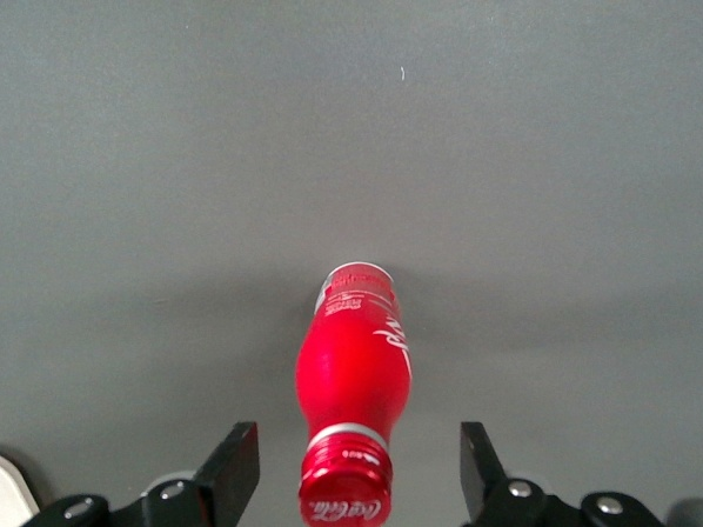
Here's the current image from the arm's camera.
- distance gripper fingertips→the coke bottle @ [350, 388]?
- 20 mm
